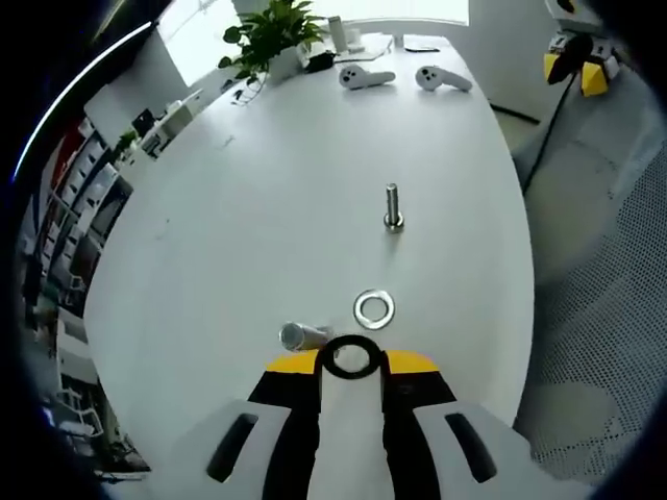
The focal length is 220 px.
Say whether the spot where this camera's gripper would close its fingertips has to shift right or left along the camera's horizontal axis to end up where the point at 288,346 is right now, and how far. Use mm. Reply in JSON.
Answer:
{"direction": "left", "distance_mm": 34}

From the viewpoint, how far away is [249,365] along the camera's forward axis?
18.9 cm

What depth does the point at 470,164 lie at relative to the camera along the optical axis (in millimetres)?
246

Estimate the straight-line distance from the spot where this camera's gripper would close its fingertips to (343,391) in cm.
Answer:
8.0

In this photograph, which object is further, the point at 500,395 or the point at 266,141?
the point at 266,141

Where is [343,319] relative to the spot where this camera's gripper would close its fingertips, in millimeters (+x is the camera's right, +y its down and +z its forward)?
(-1, 9, 70)

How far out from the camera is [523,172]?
0.726 ft

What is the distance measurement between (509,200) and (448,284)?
0.14 meters

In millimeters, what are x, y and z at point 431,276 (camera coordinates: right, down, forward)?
(78, 21, 195)

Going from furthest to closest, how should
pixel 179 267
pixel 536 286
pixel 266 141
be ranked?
pixel 266 141
pixel 179 267
pixel 536 286

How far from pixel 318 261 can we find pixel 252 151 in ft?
0.95

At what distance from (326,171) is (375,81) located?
322 millimetres

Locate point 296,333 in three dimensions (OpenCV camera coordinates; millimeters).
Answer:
(-31, 49, 126)

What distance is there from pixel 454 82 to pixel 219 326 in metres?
0.62

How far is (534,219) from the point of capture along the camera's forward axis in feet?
0.68

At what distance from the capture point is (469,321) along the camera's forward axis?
6.65 inches

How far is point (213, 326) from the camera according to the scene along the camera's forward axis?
0.707ft

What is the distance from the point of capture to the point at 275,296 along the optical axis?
21.7 centimetres

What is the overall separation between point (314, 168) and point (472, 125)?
0.28m

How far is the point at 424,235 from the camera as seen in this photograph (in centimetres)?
21.4

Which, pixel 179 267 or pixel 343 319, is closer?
pixel 343 319

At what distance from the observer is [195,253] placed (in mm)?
274

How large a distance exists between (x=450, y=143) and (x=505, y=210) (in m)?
0.13

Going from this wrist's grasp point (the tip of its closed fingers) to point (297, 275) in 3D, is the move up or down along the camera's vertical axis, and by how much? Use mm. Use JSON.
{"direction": "up", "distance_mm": 28}

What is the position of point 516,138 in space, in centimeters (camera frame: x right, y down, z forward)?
(143.2, -98.4, 126.6)

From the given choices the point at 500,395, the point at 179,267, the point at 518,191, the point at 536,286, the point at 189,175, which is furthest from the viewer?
the point at 189,175

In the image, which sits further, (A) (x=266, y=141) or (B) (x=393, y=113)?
(A) (x=266, y=141)
